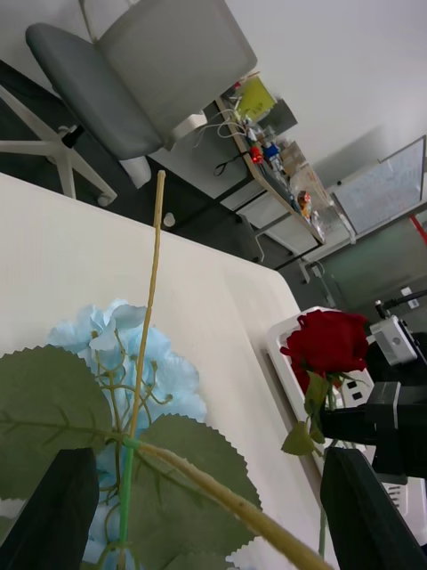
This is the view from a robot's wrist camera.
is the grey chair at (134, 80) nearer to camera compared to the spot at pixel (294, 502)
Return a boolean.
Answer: False
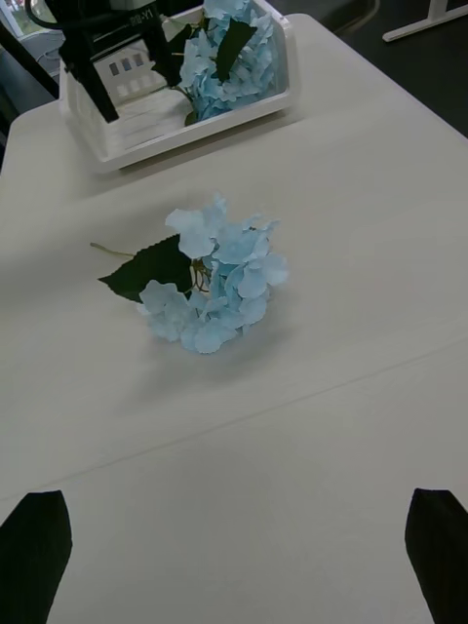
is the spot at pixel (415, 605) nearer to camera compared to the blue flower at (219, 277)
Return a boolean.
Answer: True
